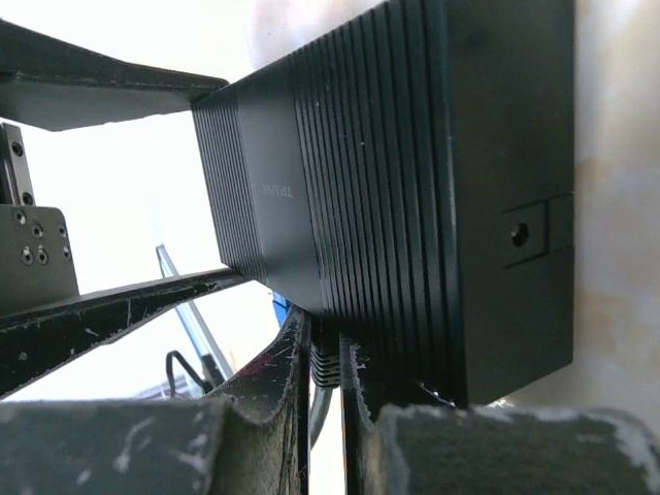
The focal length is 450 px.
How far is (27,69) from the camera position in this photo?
0.132 m

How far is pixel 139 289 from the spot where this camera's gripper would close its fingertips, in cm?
6.5

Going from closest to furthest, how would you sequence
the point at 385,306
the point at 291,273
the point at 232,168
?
the point at 385,306, the point at 291,273, the point at 232,168

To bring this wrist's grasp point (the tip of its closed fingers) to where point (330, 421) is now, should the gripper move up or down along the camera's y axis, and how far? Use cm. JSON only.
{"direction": "down", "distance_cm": 6.7}

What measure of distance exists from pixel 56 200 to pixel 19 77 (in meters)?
0.478

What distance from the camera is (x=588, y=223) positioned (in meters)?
0.076

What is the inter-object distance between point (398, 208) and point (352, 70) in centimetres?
2.7

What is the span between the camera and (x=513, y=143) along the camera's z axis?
7.0 cm

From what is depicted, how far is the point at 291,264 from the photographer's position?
0.425ft

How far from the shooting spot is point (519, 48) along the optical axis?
6.7cm

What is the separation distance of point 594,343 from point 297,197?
74mm

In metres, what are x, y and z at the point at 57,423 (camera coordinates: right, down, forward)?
(-0.020, 0.013, 0.033)

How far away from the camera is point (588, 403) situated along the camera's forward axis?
8.6 cm

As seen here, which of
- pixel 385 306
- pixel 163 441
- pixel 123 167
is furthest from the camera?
pixel 123 167

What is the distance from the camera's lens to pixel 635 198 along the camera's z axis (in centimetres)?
6.8

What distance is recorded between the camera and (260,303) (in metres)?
0.274

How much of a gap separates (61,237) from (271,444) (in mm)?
176

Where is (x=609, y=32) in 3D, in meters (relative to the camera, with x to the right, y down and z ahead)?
(0.042, -0.032, 0.065)

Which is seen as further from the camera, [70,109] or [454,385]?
[70,109]

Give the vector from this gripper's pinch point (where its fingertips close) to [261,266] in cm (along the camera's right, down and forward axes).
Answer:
(-2.3, -1.5, 0.3)

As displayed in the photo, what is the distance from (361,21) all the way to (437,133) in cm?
2.7

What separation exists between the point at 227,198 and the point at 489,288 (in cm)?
11.3

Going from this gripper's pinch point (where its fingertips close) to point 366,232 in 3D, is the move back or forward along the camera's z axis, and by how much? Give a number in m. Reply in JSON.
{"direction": "back", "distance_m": 0.057}

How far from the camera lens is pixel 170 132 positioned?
0.353 metres

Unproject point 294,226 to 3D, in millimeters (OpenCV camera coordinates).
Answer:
(-10, -6, 122)

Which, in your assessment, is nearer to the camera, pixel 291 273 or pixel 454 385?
pixel 454 385

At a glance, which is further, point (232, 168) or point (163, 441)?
point (232, 168)
